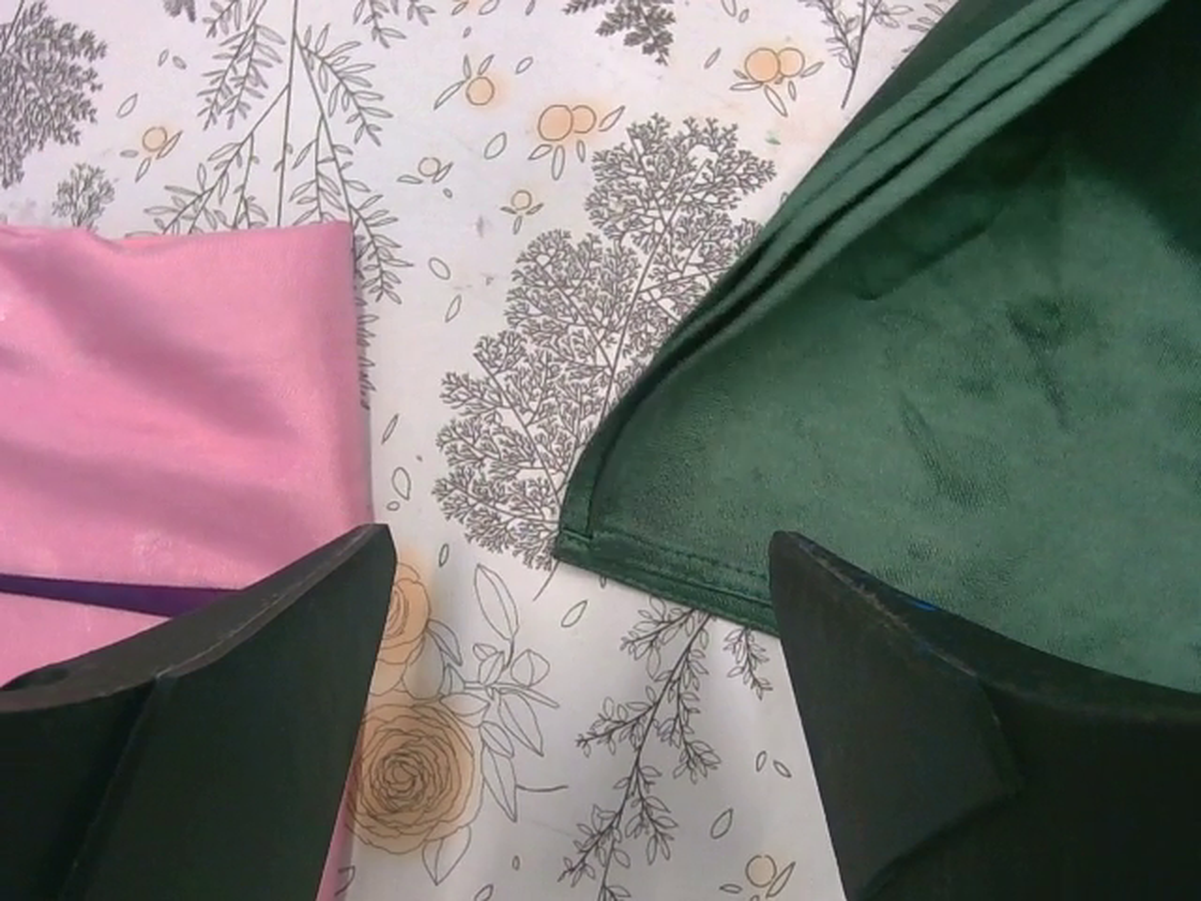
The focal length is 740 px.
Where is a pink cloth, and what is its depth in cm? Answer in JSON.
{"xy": [184, 430], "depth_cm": 18.8}
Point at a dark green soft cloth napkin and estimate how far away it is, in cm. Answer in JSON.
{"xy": [941, 380], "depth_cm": 18.7}
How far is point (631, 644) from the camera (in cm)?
18.6
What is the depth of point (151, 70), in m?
0.216
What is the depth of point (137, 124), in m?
0.214
